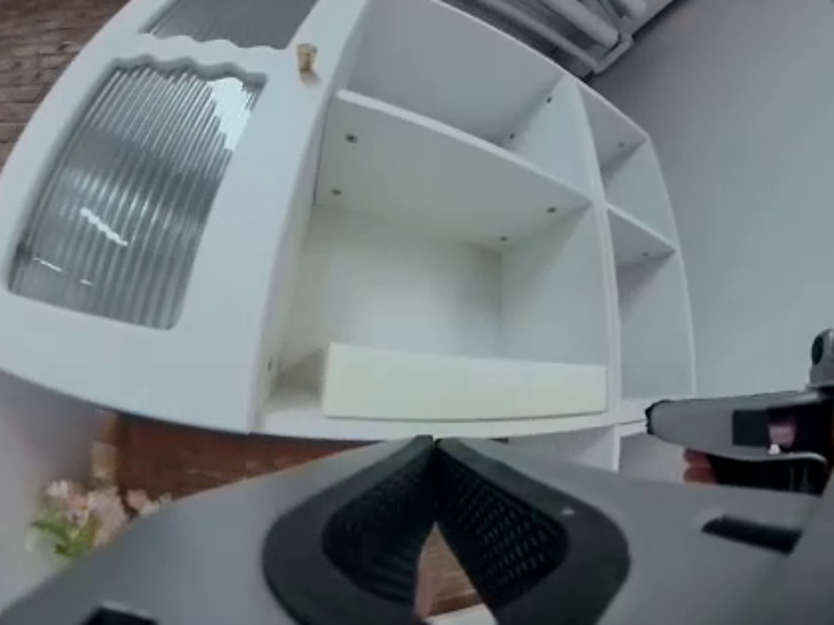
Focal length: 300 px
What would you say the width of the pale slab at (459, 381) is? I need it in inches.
About 2.3 in.

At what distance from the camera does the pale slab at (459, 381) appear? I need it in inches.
The depth is 10.3 in.

